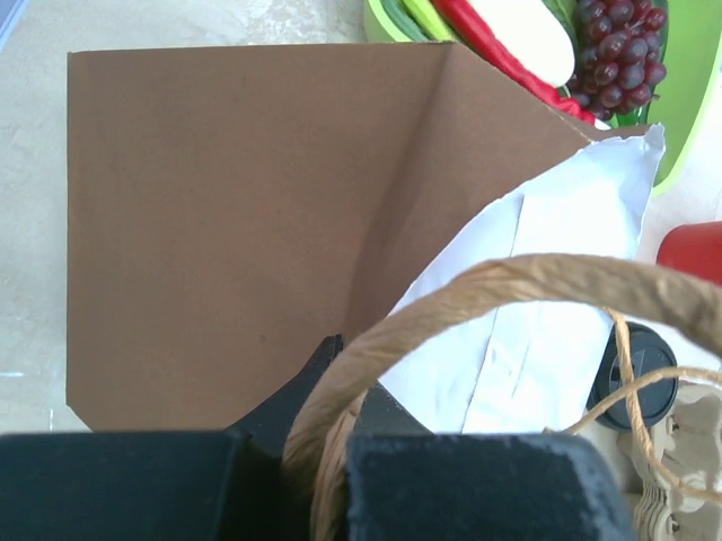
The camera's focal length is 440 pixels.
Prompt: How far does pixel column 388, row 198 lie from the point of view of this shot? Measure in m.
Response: 0.148 meters

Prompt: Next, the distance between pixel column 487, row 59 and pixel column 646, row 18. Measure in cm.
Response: 15.4 centimeters

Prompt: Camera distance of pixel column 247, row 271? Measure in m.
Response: 0.186 meters

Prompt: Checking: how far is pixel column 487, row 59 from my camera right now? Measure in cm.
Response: 37.8 centimeters

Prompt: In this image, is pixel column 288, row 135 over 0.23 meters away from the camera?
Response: no

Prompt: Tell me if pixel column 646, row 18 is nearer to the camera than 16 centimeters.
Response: no

